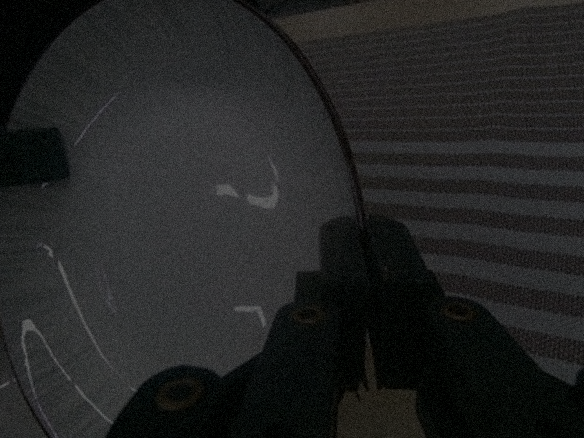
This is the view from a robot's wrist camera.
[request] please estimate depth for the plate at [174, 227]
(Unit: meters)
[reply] 0.179
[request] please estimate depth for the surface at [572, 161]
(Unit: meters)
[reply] 0.227
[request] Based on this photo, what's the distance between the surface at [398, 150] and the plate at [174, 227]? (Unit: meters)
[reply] 0.181
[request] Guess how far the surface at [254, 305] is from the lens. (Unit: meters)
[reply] 0.162
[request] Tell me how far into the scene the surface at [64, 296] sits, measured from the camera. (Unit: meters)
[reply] 0.194
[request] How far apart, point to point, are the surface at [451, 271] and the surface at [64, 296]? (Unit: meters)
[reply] 0.200
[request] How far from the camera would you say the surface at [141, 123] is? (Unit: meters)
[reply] 0.181
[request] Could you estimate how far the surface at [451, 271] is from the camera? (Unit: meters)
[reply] 0.221
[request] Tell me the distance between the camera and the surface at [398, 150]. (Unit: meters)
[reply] 0.291
